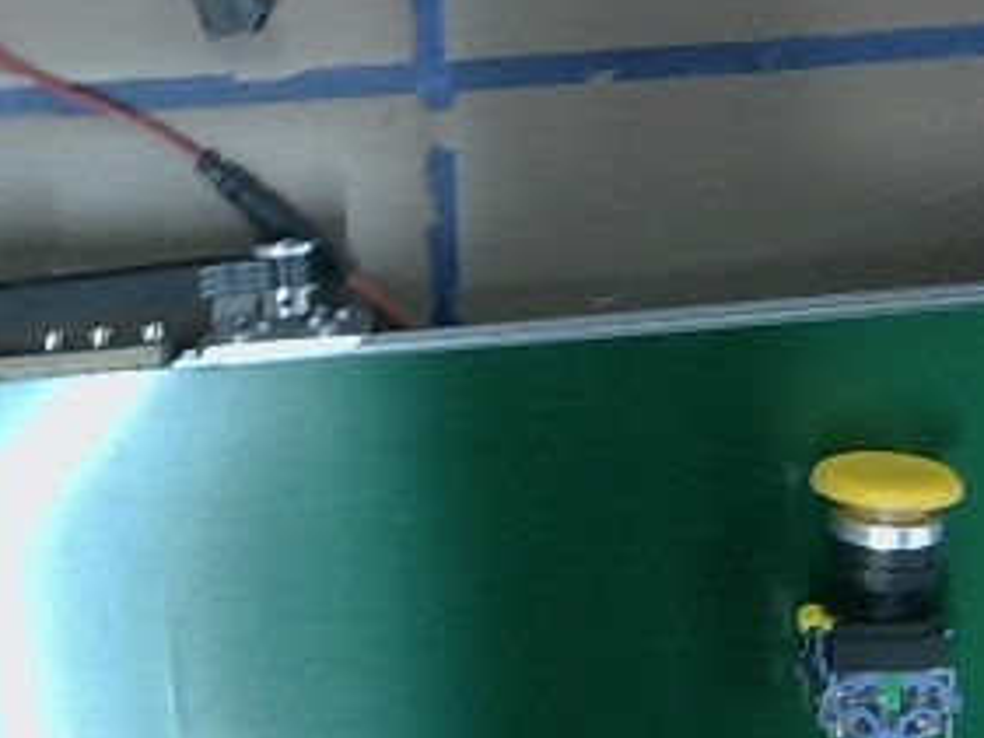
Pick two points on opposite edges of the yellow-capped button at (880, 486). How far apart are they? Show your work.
True size: about 3.9 cm
Edges: (810, 486), (961, 486)
Apparent size = 961 - 810 = 151 px
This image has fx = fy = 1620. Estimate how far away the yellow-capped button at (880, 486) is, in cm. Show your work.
Depth = focal length * true size / apparent size = 1620 * 3.9 / 151 = 41.8 cm
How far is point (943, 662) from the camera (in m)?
0.434
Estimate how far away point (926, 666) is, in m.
0.433
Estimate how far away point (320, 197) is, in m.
0.519
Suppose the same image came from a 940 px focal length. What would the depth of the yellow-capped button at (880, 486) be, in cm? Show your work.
Depth = focal length * true size / apparent size = 940 * 3.9 / 151 = 24.3 cm
